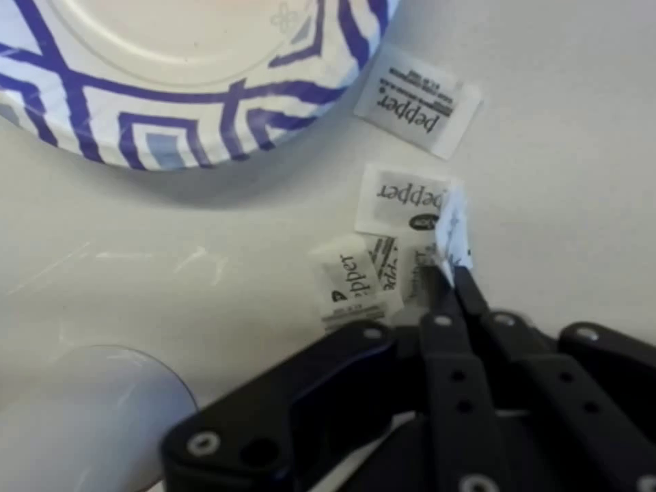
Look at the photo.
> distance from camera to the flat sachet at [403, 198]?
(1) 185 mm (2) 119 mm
1
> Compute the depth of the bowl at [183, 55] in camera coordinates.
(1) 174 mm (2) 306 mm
1
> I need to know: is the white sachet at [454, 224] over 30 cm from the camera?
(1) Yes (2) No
2
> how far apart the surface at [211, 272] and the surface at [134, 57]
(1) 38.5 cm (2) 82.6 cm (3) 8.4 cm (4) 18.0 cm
3
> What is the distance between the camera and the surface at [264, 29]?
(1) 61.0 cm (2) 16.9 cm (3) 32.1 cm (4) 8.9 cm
2
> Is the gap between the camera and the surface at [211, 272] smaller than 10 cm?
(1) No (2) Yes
1
